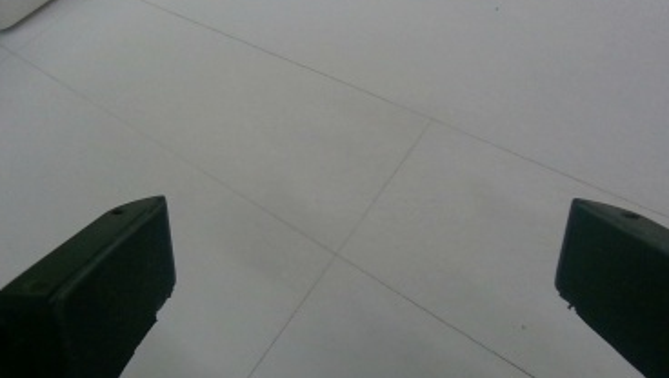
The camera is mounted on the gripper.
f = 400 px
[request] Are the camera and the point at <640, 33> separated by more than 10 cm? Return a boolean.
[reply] True
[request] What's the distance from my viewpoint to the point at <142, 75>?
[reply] 26.6 cm.
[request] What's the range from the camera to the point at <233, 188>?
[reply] 21.2 cm.
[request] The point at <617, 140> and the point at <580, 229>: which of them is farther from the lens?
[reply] The point at <617, 140>.
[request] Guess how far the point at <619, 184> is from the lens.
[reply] 18.6 cm.
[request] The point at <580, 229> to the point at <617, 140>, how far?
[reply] 14.6 cm.
